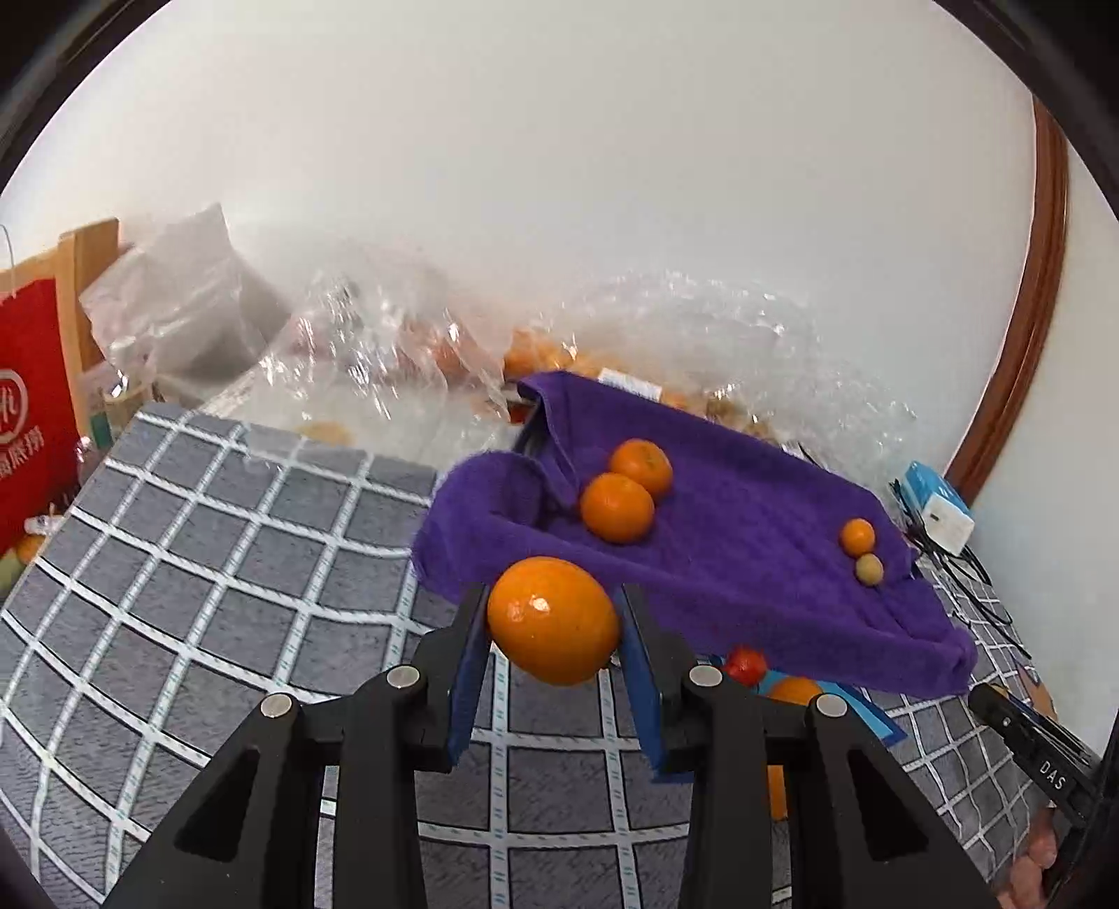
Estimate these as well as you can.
* **further back: the bright orange mandarin or the checked grey cloth:** The checked grey cloth
* **the bright orange mandarin physical width:** 3.5 cm
